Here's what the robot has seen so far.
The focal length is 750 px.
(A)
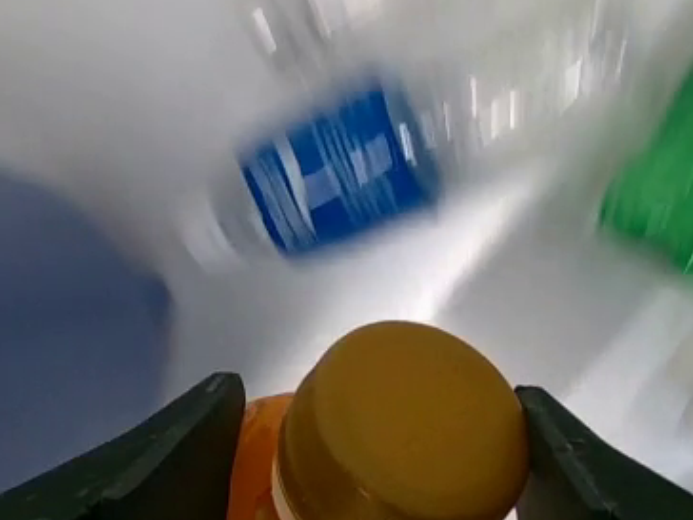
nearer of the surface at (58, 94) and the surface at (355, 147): The surface at (355, 147).
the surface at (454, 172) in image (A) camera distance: 34.5 centimeters.
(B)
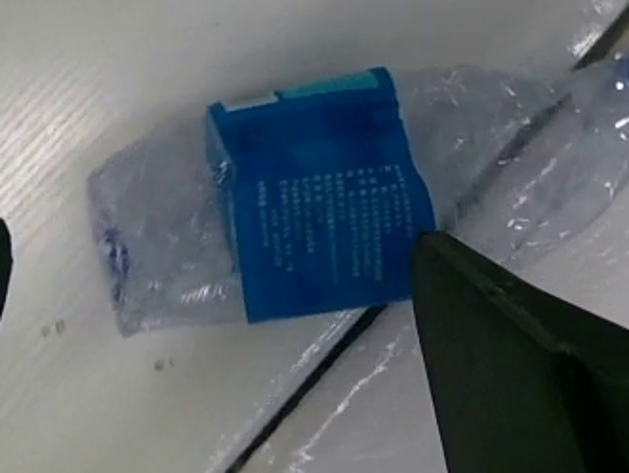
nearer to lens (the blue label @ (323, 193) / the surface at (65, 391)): The blue label @ (323, 193).
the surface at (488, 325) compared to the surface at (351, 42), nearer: The surface at (488, 325).
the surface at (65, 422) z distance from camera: 27.1 centimeters.
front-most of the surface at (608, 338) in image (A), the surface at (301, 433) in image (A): The surface at (301, 433) in image (A).
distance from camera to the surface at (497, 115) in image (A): 33.6 centimeters.
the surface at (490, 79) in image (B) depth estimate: 28.4 centimeters.
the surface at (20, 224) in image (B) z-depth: 25.7 centimeters.
